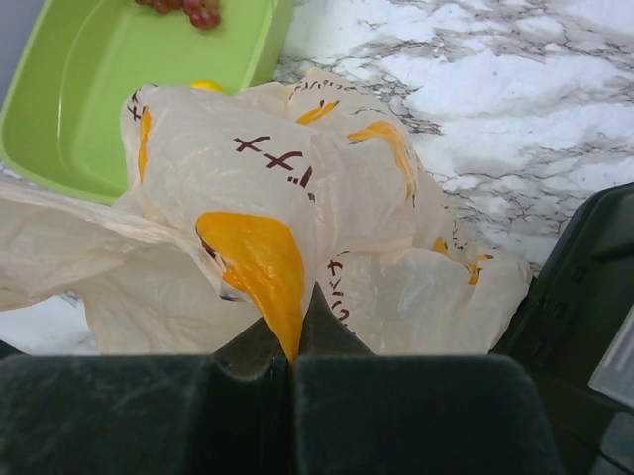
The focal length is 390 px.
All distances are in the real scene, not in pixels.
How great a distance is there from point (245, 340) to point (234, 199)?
3.6 centimetres

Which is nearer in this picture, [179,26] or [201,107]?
[201,107]

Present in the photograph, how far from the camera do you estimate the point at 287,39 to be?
0.450 metres

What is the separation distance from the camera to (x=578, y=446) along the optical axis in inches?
5.76

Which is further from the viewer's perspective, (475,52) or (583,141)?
(475,52)

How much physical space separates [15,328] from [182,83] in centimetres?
35.1

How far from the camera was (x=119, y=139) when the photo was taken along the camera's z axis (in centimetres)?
47.0

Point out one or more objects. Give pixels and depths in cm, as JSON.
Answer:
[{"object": "green tray", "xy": [69, 99], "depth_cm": 47.2}]

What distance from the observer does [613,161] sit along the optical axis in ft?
1.140

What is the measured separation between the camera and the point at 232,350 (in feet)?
0.273

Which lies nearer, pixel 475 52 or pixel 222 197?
pixel 222 197

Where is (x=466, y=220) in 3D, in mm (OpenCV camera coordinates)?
(138, -18, 365)

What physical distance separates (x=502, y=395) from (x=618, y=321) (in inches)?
6.86

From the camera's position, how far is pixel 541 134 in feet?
1.202

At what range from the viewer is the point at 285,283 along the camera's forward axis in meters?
0.091

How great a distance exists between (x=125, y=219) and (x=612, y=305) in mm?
211

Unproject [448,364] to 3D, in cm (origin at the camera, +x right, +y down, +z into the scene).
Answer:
(1.1, 1.1, 3.3)

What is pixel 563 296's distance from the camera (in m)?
0.224
